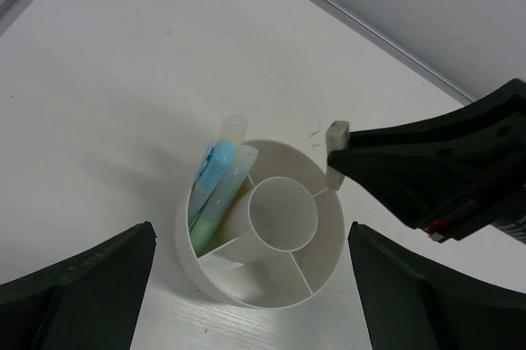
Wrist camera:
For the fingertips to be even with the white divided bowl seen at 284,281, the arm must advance 2.6 inches.
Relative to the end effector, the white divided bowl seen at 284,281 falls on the right.
